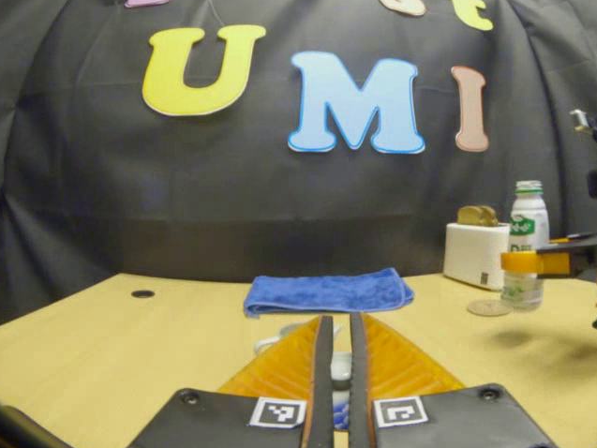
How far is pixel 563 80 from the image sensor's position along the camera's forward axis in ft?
2.021

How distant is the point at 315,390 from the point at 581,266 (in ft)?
1.006

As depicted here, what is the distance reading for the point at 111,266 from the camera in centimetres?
72.7

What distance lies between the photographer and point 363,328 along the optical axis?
126 millimetres

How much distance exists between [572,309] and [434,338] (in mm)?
300

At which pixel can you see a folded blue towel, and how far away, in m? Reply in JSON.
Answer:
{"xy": [327, 291], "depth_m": 0.604}

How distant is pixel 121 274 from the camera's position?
749 millimetres

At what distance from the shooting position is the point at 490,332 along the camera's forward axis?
38.9cm

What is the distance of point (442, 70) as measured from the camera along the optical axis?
726 millimetres

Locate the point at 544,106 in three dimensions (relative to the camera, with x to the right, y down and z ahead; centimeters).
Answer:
(84.1, -43.3, 68.9)

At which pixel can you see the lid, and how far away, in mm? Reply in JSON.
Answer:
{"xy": [341, 371], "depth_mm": 96}

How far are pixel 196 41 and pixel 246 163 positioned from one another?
448 millimetres

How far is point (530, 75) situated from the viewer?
0.698m

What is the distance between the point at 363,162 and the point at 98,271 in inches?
32.32

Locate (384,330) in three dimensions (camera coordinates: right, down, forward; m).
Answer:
(0.037, 0.056, 0.124)

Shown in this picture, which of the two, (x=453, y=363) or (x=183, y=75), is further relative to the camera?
(x=183, y=75)

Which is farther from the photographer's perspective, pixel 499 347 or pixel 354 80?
pixel 354 80

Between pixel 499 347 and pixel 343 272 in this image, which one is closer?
pixel 499 347

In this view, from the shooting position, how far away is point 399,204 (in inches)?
29.19

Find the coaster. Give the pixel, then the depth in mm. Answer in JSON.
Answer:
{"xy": [488, 307], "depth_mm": 479}
